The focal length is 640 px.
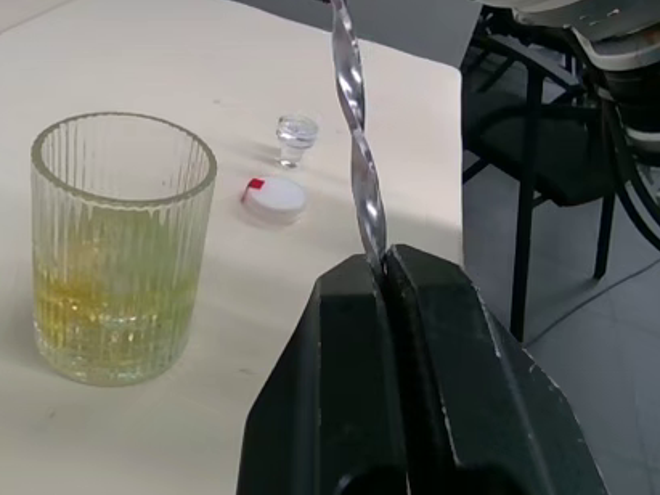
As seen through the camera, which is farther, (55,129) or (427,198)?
(427,198)

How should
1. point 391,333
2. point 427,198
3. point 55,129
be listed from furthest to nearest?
point 427,198 → point 55,129 → point 391,333

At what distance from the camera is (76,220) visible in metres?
0.23

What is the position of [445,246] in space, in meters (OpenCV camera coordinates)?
(0.077, -0.001, 0.421)

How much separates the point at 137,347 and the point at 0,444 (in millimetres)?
62

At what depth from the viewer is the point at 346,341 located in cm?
6.9

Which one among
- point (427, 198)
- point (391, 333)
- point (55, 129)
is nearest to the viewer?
point (391, 333)

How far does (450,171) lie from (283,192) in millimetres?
167

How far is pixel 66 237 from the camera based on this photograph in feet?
0.78

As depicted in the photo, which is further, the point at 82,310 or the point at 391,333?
the point at 82,310

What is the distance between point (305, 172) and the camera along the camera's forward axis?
0.45m

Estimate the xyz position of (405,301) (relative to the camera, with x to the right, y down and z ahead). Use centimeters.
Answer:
(0.9, 0.6, 7.7)

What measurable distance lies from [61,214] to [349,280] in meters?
0.19

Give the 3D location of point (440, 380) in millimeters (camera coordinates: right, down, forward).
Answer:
(11, 13, 64)

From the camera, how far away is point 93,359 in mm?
266

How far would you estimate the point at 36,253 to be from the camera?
0.26m

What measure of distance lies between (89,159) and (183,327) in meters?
0.08

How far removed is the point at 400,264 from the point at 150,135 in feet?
0.71

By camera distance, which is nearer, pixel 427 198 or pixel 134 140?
pixel 134 140

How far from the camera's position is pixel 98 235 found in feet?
0.77

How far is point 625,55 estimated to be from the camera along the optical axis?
10.86 inches

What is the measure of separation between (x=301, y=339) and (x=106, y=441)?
21.6cm

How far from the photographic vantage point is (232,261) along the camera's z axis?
14.09 inches
